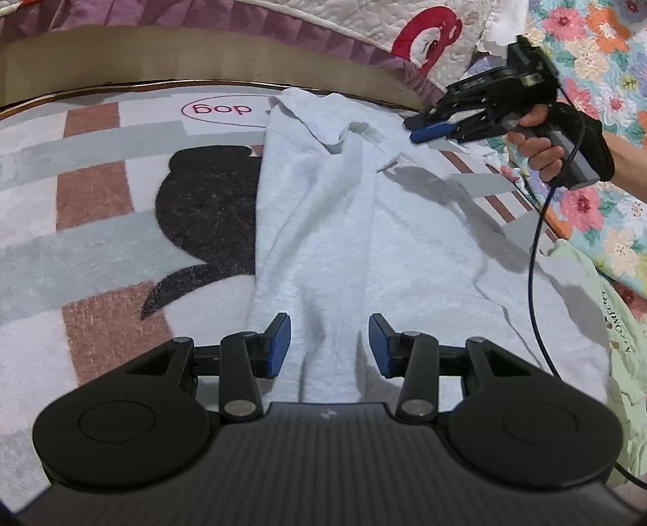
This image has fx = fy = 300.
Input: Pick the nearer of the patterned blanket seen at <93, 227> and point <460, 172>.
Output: The patterned blanket seen at <93, 227>
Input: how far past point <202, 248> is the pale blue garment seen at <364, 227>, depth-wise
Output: 6.8 cm
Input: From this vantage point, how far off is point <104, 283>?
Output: 15.6 cm
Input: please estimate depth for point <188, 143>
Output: 27.2 cm
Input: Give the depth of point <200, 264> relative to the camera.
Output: 19.6 cm
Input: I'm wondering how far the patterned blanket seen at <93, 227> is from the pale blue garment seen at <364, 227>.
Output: 22.8 cm
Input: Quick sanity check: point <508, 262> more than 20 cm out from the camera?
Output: Yes
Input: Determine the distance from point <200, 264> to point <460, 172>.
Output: 51.8 cm
